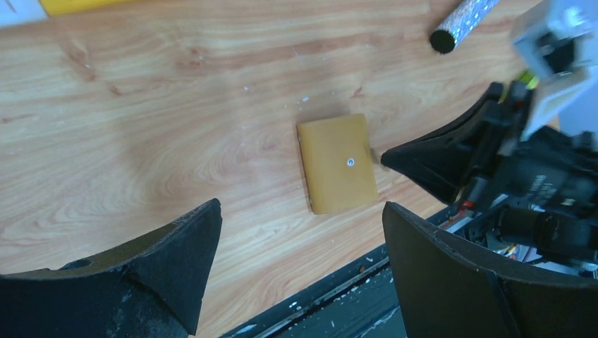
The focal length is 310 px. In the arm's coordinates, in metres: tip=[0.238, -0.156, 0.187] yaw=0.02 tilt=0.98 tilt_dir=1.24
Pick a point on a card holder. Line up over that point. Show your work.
Card holder: pixel (337, 163)
Going straight down, the gripper lands at: (221, 188)
Error right in the image ≈ 0.120 m
Error up in the image ≈ 0.027 m
Image right, in the arm's axes = (cos(yaw), sin(yaw)) = (cos(0.02), sin(0.02)) = (1.000, 0.020)
Image up, in the arm's axes = (-sin(yaw), cos(yaw)) = (-0.020, 1.000)
Move = error right * image right + error up * image up = 0.120 * (1.000, 0.020) + 0.027 * (-0.020, 1.000) = (0.119, 0.029) m
Target = tip + move = (0.238, -0.156) + (0.119, 0.029) = (0.357, -0.127) m
Length of the move = sqrt(0.119^2 + 0.029^2) = 0.122 m
Lined up before moving (within 0.02 m)? 0.122 >= 0.02, so no
